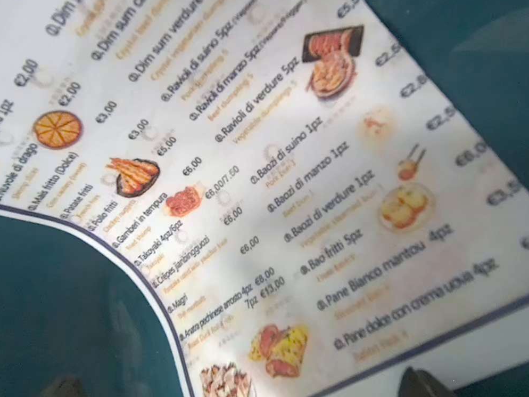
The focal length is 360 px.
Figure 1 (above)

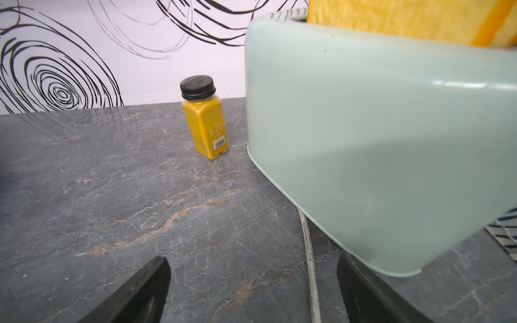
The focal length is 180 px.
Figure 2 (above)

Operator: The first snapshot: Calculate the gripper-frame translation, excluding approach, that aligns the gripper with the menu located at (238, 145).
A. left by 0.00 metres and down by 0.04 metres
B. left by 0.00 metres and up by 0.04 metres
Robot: B. left by 0.00 metres and up by 0.04 metres
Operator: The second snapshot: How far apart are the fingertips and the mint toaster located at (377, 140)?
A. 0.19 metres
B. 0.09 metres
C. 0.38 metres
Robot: B. 0.09 metres
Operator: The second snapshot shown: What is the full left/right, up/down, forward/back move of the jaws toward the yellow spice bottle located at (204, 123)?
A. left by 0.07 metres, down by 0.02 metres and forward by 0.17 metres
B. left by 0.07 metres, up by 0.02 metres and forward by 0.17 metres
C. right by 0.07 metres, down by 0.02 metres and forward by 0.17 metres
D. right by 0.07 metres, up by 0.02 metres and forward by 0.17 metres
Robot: B. left by 0.07 metres, up by 0.02 metres and forward by 0.17 metres
